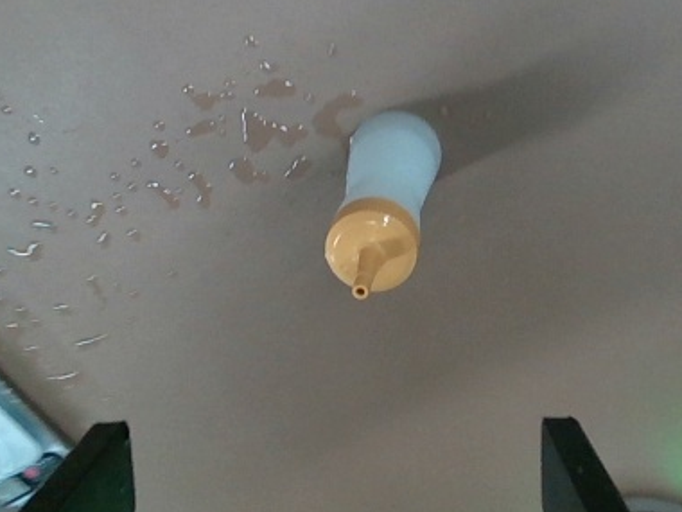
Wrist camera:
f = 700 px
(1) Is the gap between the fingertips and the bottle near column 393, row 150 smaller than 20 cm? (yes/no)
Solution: no
